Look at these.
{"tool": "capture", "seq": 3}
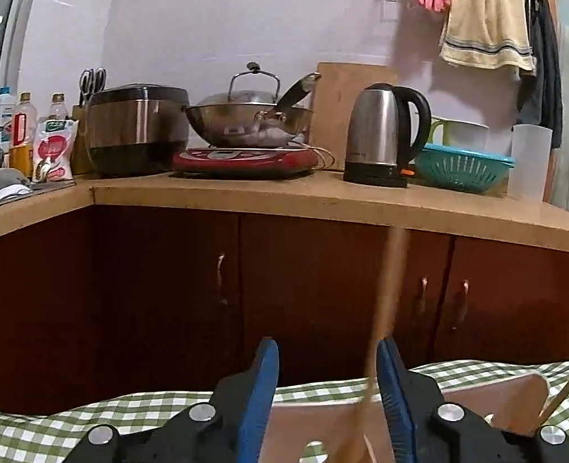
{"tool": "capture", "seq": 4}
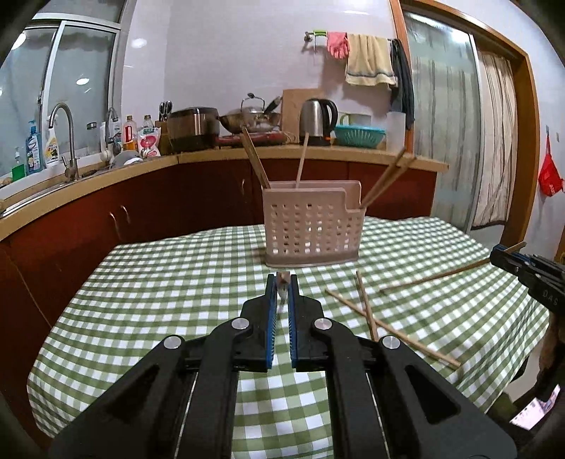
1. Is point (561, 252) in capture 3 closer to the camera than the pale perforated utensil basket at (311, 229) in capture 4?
No.
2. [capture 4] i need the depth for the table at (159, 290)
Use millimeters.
327 mm.
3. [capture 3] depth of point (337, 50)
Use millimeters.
1009 mm.
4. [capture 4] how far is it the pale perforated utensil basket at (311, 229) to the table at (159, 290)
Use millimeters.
289 mm.
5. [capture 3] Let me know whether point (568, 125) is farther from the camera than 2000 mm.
No.
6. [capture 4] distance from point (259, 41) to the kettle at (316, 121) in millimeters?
823 mm.
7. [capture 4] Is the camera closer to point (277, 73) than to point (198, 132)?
No.
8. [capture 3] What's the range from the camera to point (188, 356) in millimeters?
715 mm.
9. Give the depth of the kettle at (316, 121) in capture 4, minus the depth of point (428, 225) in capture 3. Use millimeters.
383 mm.
